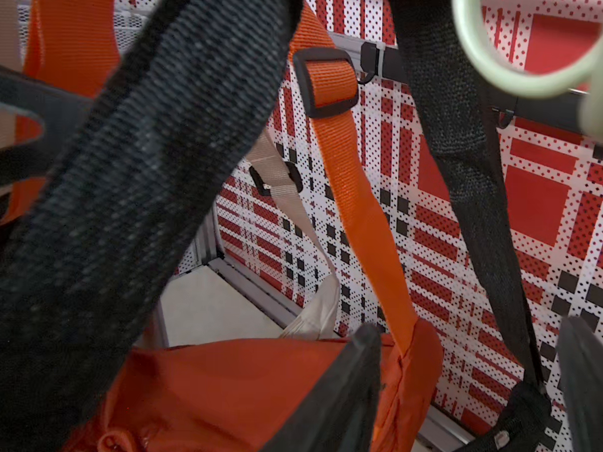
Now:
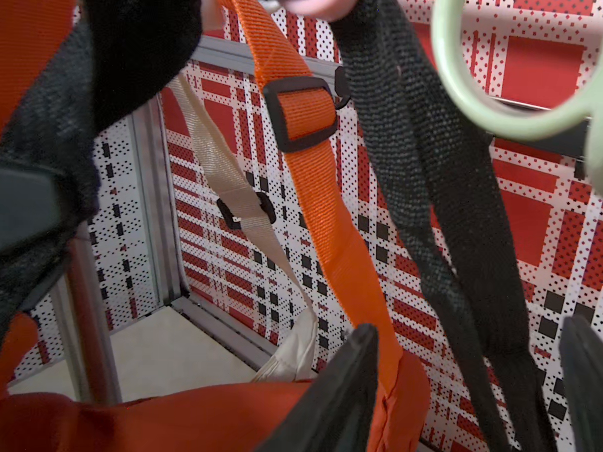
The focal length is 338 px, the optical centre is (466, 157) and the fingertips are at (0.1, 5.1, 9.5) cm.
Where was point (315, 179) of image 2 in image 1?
[340, 149]
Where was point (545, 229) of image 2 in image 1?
[562, 210]
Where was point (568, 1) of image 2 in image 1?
out of view
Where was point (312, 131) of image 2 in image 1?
[335, 100]
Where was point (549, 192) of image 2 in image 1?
[567, 173]
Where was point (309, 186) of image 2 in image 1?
[334, 153]
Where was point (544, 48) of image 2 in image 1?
[567, 27]
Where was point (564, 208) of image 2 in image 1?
[582, 190]
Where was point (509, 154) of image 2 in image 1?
[529, 134]
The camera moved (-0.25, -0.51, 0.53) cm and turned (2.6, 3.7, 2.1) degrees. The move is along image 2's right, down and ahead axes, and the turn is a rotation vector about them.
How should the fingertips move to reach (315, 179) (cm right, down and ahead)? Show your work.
In image 1: (340, 149)
Lens distortion: small, but non-square pixels can throw off triangulation
Estimated depth ≈ 15.7 cm
Right of the camera = (x − centre x) × depth ÷ focal length = (315 − 466) × 15.7 ÷ 338 = -7.0 cm
Down from the camera = (y − centre y) × depth ÷ focal length = (179 − 157) × 15.7 ÷ 338 = 1.0 cm
From the fingertips = (right, down, depth) − fingertips = (-7.0, 1.0, 15.7) − (0.1, 5.1, 9.5) = (-7.1, -4.1, 6.2) cm
Between the fingers? no
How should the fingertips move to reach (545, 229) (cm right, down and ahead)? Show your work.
In image 1: (562, 210)
Lens distortion: small
Corrected for the turn = (562, 210) rotated by (-2.6, -3.7, -2.1) degrees = (542, 222)
Shift in y = 222 − 229 = -7 px, too small to triangulate
Estimated depth ≈ 34.4 cm
Right of the camera ≈ 8.1 cm
Down from the camera ≈ 6.8 cm
From the fingertips = (right, down, depth) − fingertips = (8.1, 6.8, 34.4) − (0.1, 5.1, 9.5) = (8.0, 1.7, 24.9) cm
Between the fingers? no
